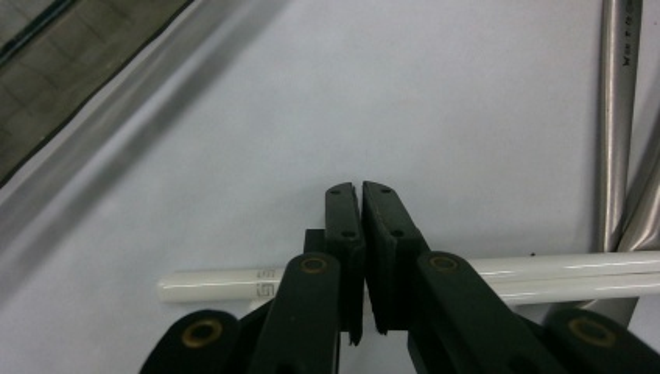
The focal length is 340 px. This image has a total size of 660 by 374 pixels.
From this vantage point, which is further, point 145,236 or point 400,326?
point 145,236

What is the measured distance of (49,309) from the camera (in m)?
0.101

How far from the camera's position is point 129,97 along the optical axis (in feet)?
0.354

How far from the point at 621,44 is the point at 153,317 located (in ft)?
0.601

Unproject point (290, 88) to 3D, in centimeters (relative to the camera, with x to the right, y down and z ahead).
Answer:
(-1.3, -3.3, 11.2)

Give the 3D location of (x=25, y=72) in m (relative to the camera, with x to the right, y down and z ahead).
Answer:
(-0.073, -0.027, 0.080)

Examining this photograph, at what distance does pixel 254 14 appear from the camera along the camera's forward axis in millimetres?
114

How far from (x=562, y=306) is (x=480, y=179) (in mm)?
45

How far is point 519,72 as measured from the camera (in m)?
0.119

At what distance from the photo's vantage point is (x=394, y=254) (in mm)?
69

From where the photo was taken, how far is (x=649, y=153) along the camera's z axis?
0.118 metres

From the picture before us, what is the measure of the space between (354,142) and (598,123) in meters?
0.088

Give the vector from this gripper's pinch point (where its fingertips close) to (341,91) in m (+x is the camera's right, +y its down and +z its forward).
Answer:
(-0.006, -0.040, 0.000)

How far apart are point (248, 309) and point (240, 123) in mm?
57

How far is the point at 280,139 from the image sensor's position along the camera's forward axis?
0.111 metres

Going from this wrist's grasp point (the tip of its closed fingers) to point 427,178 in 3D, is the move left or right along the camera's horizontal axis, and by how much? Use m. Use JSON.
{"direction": "right", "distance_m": 0.023}

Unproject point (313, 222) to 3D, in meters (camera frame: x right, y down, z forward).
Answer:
(-0.005, 0.011, 0.110)

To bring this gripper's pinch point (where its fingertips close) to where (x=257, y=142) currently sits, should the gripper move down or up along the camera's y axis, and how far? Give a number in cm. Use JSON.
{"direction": "up", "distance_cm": 2.2}

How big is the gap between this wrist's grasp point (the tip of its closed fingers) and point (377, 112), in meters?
0.033

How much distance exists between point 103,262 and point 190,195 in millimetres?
33

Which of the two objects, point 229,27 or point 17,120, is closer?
point 17,120

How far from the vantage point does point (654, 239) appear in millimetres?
111

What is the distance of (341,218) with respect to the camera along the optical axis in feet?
0.252

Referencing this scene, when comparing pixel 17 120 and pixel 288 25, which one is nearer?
pixel 17 120

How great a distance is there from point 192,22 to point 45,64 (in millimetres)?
45
